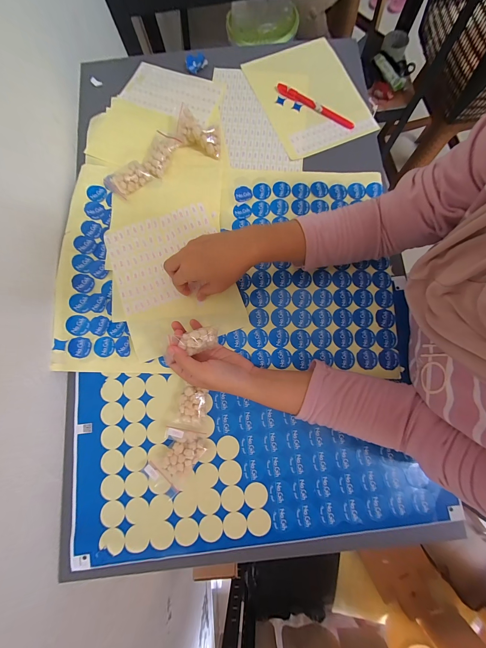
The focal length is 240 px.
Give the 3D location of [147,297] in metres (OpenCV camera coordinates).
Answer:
(-0.139, -0.039, 0.353)

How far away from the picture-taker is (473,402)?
0.693ft

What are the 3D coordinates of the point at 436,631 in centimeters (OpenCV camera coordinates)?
(68.8, 109.5, 86.9)

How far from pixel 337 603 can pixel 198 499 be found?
119.1 cm

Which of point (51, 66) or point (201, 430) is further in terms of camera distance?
point (51, 66)

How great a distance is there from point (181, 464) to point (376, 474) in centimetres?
25.0

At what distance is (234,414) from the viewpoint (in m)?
0.33

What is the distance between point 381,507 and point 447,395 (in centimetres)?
18.2

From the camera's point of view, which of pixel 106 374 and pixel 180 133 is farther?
pixel 180 133

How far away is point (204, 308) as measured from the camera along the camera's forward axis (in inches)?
13.88

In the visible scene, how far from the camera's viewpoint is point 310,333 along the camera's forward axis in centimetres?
34.9

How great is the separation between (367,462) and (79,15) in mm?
1135

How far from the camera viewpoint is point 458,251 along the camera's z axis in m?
0.23

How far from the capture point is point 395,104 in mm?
896

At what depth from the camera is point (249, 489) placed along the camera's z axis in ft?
1.03

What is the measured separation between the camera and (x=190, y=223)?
0.37 meters

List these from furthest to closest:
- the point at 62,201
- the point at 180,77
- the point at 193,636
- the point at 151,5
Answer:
the point at 193,636 > the point at 151,5 > the point at 180,77 > the point at 62,201

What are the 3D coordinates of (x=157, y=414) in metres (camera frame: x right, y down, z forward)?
(-0.114, 0.121, 0.327)

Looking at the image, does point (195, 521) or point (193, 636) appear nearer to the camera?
point (195, 521)

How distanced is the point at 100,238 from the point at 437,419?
0.49 meters

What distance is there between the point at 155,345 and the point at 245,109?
41.9 centimetres

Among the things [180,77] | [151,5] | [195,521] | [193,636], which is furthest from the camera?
[193,636]

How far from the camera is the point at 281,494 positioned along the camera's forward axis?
312 millimetres
